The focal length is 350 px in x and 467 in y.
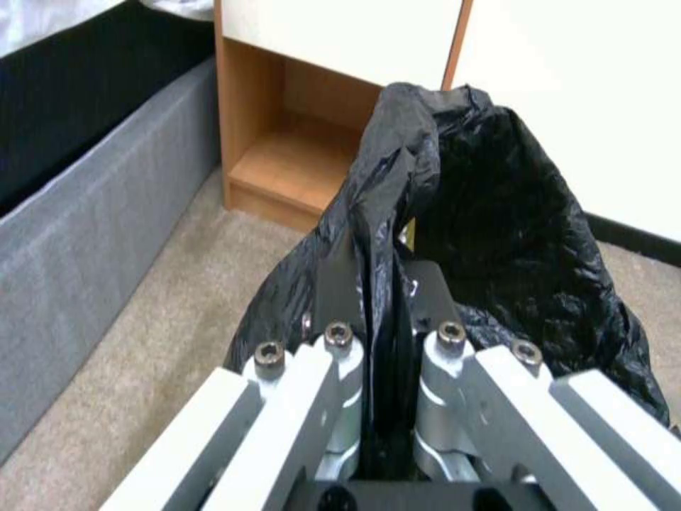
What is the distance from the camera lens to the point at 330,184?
74.5cm

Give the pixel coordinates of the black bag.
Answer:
[496, 213]

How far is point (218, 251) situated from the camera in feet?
2.173

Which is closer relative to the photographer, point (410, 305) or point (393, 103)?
point (410, 305)

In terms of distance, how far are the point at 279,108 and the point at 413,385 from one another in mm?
876

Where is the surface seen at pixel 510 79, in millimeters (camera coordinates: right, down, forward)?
(375, -288, 751)

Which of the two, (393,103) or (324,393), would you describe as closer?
(324,393)

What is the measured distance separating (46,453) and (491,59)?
36.07 inches

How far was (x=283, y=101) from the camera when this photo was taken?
0.920m

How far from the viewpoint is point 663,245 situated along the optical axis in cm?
85.5

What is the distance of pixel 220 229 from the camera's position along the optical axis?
0.702 metres

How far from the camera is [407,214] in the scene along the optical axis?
0.136m

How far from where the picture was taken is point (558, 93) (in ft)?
2.411

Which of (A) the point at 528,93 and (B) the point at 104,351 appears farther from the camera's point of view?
(A) the point at 528,93

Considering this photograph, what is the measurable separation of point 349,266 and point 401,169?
4.1cm

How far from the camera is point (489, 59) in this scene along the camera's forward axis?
757 mm

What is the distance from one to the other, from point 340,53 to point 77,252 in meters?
0.420

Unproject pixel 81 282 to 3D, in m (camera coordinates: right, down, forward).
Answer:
(-0.342, 0.027, 0.455)
